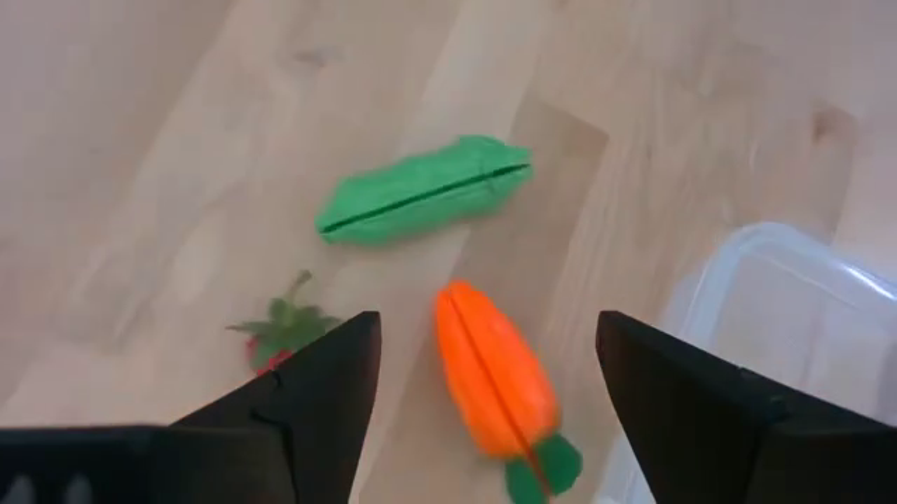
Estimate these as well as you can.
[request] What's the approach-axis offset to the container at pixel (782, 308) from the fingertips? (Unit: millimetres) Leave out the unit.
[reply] 113
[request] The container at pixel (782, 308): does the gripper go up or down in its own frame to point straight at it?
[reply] down
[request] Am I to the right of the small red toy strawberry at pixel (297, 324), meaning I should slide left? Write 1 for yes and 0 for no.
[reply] 1
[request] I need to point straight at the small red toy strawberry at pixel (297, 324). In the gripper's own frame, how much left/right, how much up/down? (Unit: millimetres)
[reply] left: 72; down: 32
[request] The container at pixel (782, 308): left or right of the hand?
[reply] right
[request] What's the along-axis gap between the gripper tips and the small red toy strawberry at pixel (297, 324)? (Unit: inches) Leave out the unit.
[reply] 2.5
